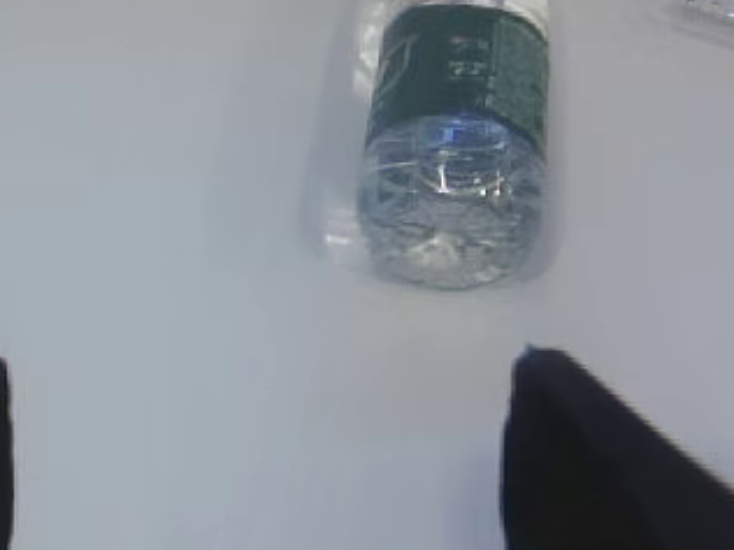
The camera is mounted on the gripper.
Seen from the camera, the spot at pixel 358,367 lies at a depth of 0.378 meters.
As the crow flies, the spot at pixel 293,330 to the spot at pixel 358,367 is 0.025 meters.
From the lens, the spot at pixel 514,249 is about 0.373 meters away.
The range from the camera to the spot at pixel 161,391 is 0.368 meters.
Weighing the spot at pixel 263,500 against the spot at pixel 210,142 for camera distance, the nearer is the spot at pixel 263,500.
